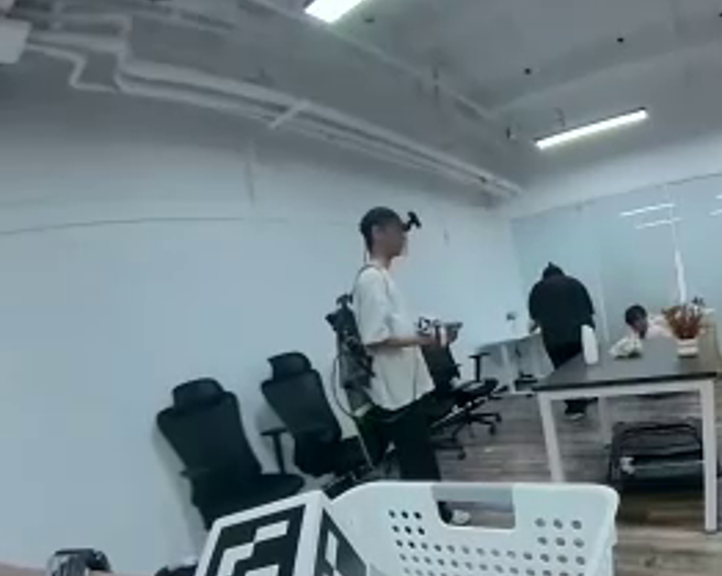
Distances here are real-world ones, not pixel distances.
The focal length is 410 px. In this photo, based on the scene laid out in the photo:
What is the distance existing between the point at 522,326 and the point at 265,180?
3303mm

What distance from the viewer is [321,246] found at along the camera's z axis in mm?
3451

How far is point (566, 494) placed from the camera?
0.262m

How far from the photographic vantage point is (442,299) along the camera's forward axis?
4.308 meters

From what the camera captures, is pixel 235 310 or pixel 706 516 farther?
pixel 235 310

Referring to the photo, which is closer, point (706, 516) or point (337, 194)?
point (706, 516)

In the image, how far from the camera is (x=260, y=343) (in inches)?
114.25

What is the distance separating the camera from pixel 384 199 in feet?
13.255

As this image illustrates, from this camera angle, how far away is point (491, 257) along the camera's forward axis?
5148mm

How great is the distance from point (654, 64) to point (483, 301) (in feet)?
10.565

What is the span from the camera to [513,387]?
460.2 centimetres

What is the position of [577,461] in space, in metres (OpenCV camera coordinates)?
(1.377, 1.113, 2.293)

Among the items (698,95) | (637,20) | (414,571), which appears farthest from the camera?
(698,95)

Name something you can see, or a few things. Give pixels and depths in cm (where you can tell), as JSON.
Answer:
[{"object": "basket", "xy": [508, 547], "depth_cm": 30.1}, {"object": "desk", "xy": [624, 367]}]

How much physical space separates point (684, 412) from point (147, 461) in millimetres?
3724

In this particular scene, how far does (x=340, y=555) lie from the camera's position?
0.186 metres

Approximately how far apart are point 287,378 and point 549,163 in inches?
164.68

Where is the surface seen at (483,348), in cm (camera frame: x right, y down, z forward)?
(130.3, 63.3, 437.9)
